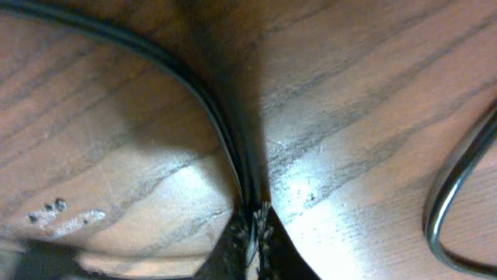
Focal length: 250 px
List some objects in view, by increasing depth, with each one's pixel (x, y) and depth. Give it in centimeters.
- black cable: [239, 152]; 7.7 cm
- black cable: [462, 161]; 8.5 cm

